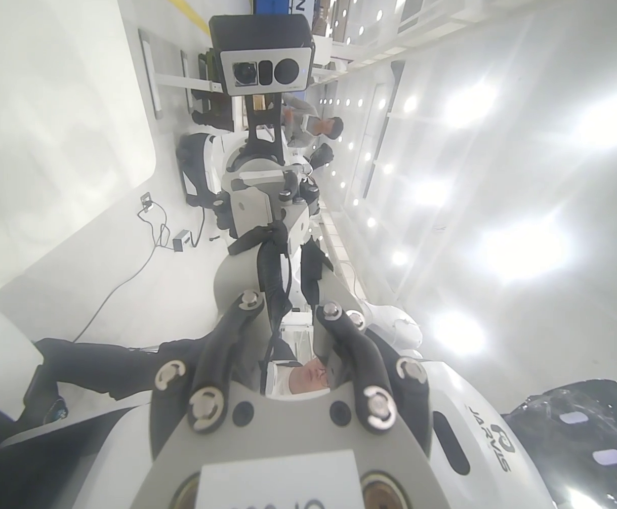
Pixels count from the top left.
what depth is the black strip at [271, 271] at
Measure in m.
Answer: 0.12
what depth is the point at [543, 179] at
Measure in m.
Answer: 3.00
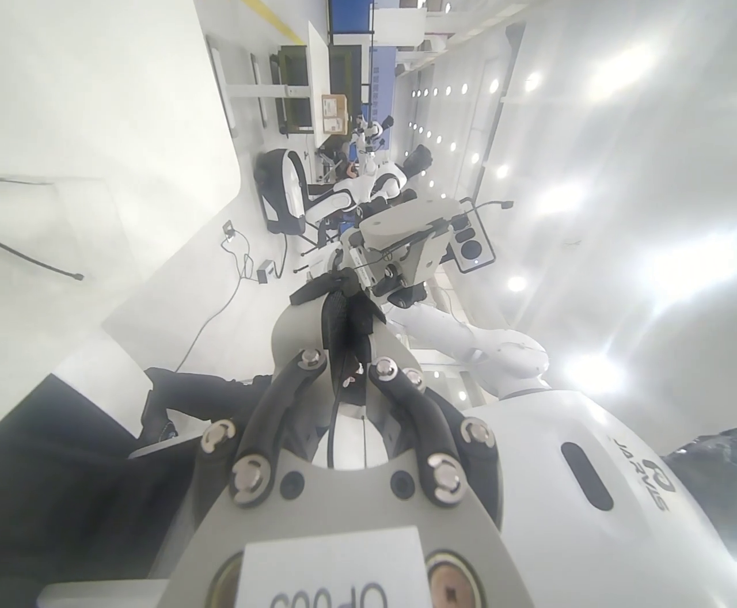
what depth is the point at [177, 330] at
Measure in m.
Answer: 1.28
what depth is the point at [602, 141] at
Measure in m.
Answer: 3.19
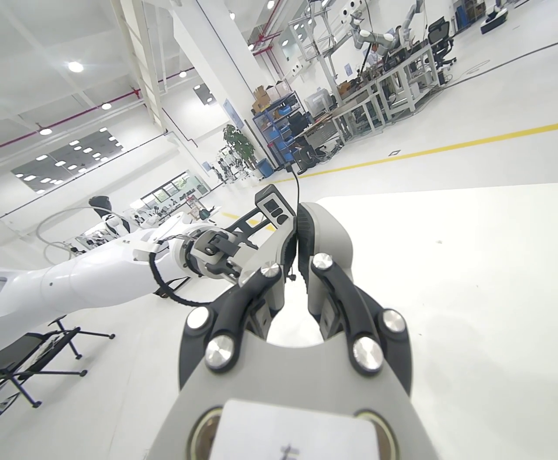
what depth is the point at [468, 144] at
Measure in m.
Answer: 1.83
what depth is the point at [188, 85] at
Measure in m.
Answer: 6.08
